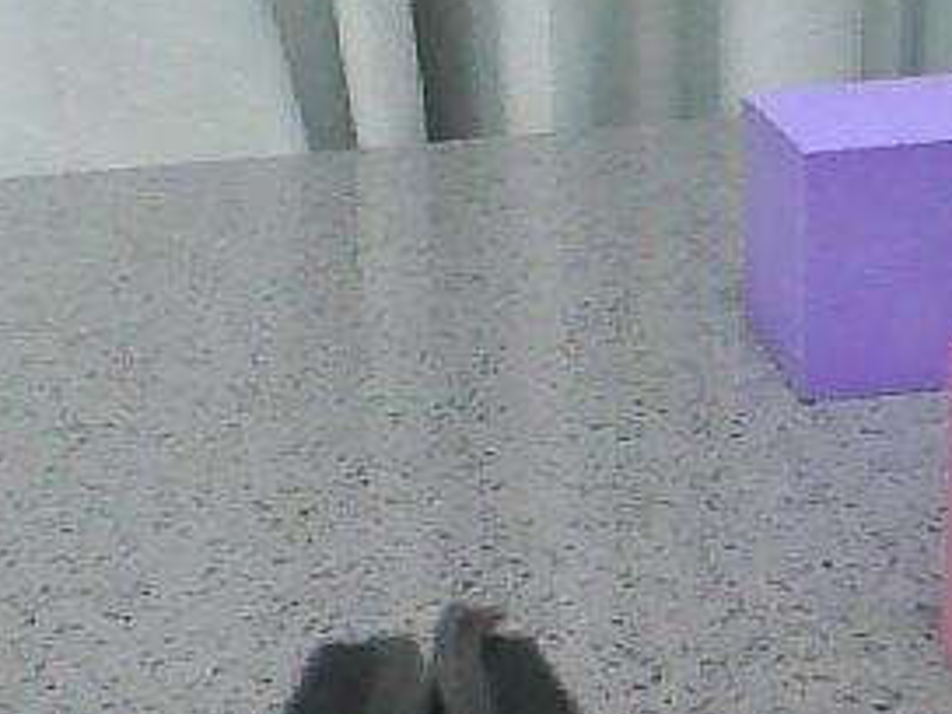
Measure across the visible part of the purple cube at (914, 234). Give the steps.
Actual size ≈ 7.6 cm
Endpoints: (901, 81), (928, 388)
Size in the image = √((928 - 901)² + (388 - 81)²) = 308 px
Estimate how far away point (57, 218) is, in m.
0.59
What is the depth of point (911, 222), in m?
0.38
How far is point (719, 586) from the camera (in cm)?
32.1
